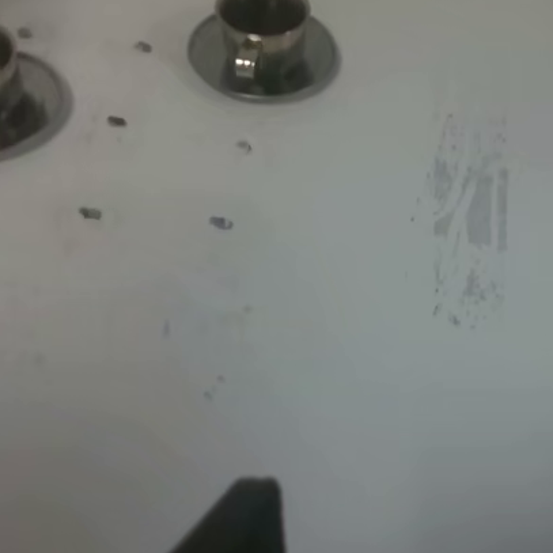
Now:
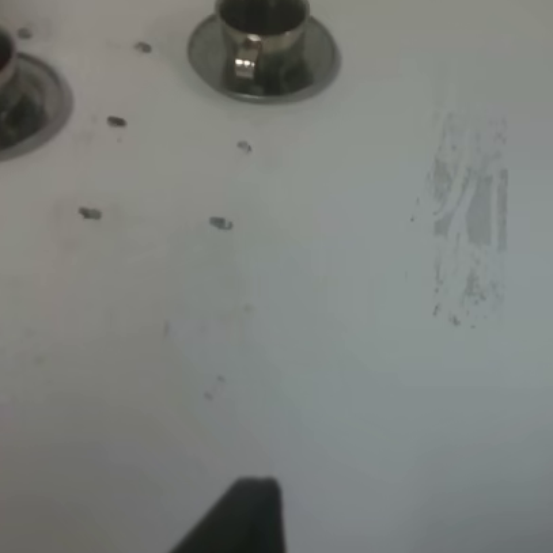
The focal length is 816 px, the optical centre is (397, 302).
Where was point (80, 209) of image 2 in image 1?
[81, 209]
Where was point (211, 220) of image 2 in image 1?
[211, 220]
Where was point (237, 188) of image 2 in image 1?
[237, 188]
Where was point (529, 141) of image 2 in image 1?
[529, 141]
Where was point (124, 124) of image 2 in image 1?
[124, 124]
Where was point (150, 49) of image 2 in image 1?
[150, 49]
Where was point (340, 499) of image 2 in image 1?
[339, 499]
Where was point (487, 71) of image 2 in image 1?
[487, 71]
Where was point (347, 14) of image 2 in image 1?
[347, 13]
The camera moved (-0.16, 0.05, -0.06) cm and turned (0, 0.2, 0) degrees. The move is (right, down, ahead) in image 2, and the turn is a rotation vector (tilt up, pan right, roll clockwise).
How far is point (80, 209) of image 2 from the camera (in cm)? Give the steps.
In image 1: (81, 209)
Lens distortion: small
Without the rotation = (81, 209) rotated by (0, -0.2, 0) degrees = (78, 209)
Parallax in x = 78 - 80 = -2 px, too small to triangulate
Depth by eye: about 47.9 cm
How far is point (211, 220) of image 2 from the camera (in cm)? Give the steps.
In image 1: (211, 220)
Lens distortion: small
Without the rotation = (211, 220) rotated by (0, -0.2, 0) degrees = (208, 220)
Parallax in x = 208 - 211 = -3 px, too small to triangulate
Depth by eye: about 48.5 cm
